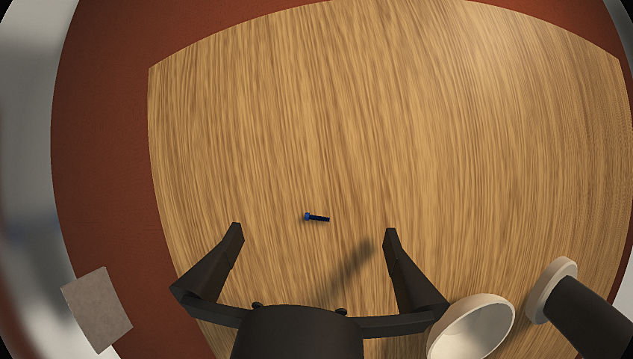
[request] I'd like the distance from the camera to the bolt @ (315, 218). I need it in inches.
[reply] Roughly 6.3in
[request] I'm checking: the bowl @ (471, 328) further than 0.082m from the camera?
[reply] Yep
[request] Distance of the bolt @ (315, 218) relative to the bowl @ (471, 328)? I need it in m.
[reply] Roughly 0.206m
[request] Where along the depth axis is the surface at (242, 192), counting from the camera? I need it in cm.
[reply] Roughly 17.2cm
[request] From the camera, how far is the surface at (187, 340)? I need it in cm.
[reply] Roughly 138.3cm
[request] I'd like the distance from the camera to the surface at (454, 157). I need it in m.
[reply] Roughly 0.146m
